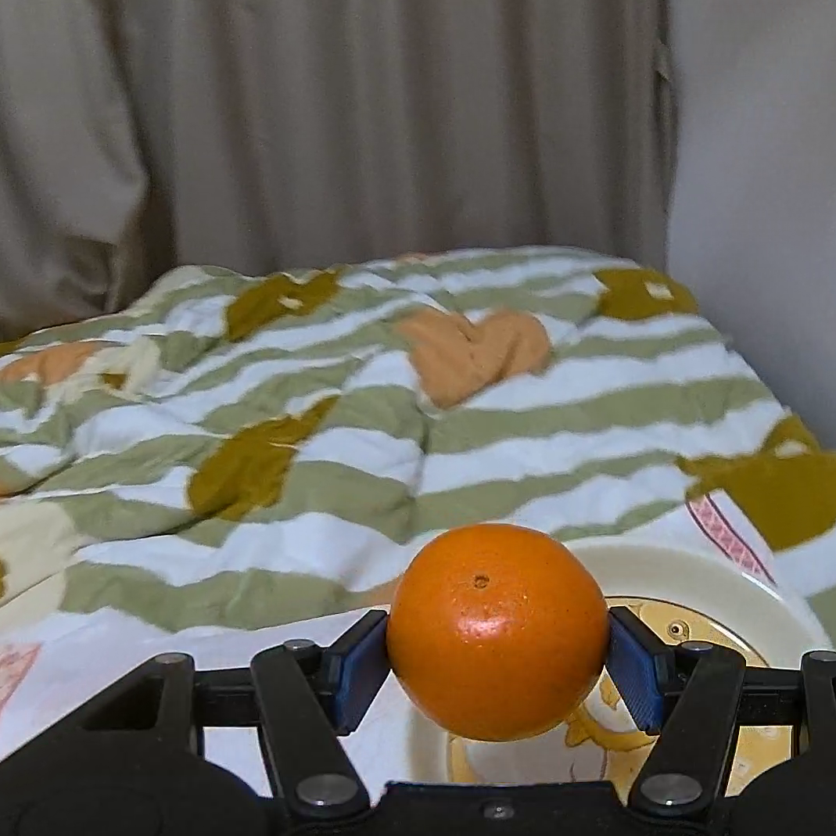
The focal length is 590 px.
Q1. I'd like to know the width of the large orange at (x=496, y=629). Measure in centimeters. Round it. Reply in plain English.
A1. My estimate is 5 cm.

